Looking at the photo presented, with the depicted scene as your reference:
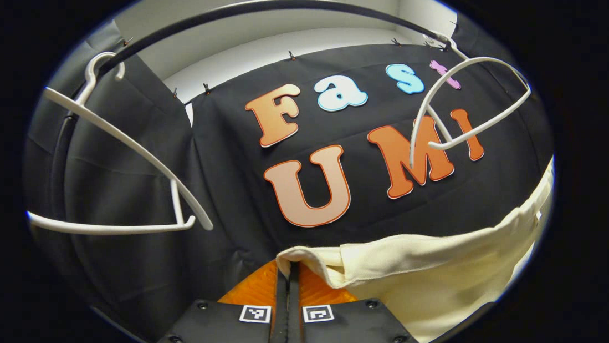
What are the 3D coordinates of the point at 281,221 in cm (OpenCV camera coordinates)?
(-8.4, 21.2, 63.0)

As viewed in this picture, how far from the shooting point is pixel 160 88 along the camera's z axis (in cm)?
52.2

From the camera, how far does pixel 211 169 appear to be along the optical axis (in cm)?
70.1

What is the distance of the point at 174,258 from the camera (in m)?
0.37

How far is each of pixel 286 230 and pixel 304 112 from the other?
55.0cm

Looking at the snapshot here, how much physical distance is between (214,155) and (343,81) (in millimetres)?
718

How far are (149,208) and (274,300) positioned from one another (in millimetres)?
521

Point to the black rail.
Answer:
(266, 8)

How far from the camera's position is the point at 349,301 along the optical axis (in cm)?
6.9

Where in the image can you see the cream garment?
[432,273]

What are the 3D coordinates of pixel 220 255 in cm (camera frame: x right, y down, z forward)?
(-31.6, 36.9, 55.6)

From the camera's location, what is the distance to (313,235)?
579mm

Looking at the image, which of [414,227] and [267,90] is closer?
[414,227]

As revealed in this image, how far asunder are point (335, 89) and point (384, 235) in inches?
27.79

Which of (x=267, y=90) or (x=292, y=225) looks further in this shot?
(x=267, y=90)

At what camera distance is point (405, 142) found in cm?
59.0

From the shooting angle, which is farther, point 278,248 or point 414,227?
point 278,248

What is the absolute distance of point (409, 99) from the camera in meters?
0.63

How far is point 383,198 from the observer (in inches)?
21.56
